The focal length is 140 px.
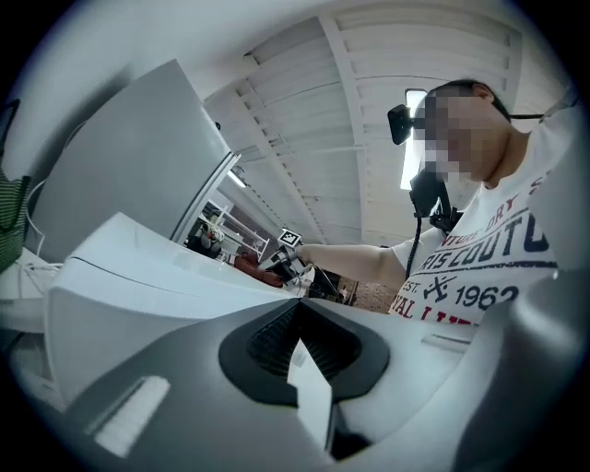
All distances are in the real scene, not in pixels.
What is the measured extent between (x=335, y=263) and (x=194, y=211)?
60.8 centimetres

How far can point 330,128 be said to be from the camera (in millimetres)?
1610

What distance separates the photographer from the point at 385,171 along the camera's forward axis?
1849 millimetres

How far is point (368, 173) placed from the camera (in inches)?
80.15

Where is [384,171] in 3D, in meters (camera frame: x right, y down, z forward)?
(1.387, -0.966, 1.863)

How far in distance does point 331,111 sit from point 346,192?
155.9cm

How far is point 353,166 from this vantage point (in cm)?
203.7

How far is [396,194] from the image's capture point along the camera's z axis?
2115 mm

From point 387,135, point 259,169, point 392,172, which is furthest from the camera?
point 259,169

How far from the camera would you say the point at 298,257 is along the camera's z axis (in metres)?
0.467

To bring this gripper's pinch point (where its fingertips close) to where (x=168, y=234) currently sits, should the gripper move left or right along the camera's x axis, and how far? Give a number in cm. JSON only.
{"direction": "left", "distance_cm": 52.3}

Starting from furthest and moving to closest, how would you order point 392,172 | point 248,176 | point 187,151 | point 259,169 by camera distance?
1. point 248,176
2. point 259,169
3. point 392,172
4. point 187,151

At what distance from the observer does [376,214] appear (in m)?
2.852

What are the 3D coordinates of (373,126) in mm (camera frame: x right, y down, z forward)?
(958, -1322, 1338)

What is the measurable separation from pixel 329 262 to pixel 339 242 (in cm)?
474.4

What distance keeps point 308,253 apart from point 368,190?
8.053ft

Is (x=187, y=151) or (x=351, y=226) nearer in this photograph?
(x=187, y=151)

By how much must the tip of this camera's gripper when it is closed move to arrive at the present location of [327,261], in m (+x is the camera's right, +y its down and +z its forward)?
(0.096, 0.039, 0.339)

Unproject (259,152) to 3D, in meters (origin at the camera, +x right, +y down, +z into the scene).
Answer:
(-0.734, -1.619, 2.506)

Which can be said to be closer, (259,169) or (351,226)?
(259,169)

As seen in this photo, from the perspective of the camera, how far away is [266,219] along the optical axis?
16.532 ft

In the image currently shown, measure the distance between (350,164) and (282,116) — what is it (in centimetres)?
127.7

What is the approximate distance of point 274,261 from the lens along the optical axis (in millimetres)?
443

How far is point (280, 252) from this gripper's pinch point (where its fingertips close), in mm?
369

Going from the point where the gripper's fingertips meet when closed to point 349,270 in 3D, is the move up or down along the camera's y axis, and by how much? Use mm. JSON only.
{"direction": "down", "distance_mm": 64}

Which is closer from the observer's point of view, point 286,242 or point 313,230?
point 286,242

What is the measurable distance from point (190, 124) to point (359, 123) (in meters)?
1.658
